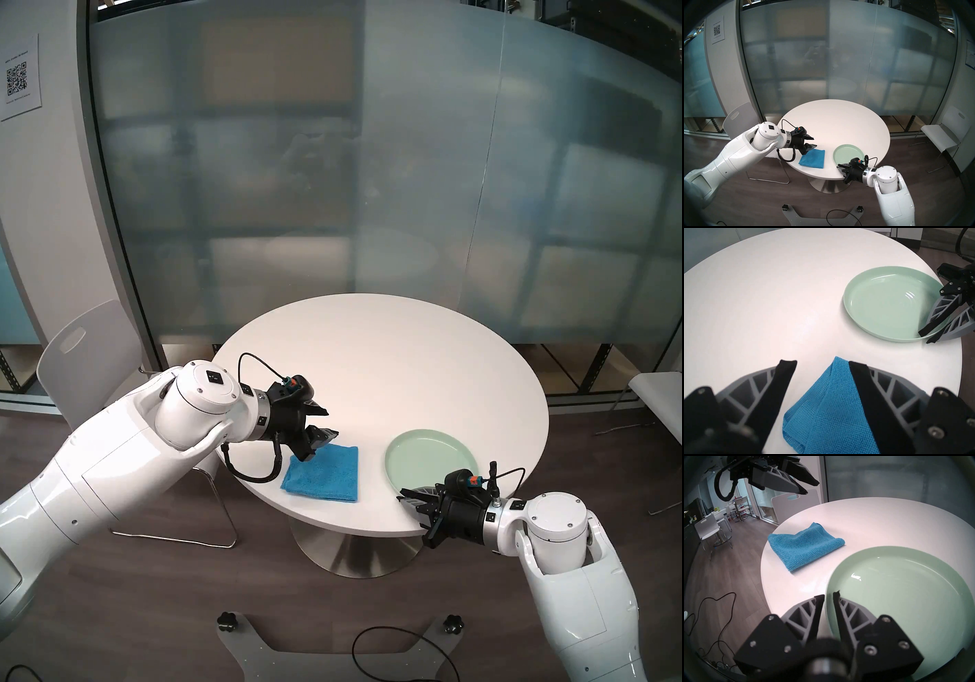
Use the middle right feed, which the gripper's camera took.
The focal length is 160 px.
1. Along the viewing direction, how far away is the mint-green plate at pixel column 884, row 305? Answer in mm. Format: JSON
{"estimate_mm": 289}
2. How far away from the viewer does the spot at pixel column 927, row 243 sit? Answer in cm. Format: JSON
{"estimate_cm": 175.2}
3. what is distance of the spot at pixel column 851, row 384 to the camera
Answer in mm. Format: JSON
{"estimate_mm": 209}
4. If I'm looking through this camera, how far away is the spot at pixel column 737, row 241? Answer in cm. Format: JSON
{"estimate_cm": 77.0}
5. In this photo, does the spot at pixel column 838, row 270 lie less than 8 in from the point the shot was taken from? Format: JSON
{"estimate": false}
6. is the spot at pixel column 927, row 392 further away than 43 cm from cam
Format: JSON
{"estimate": false}
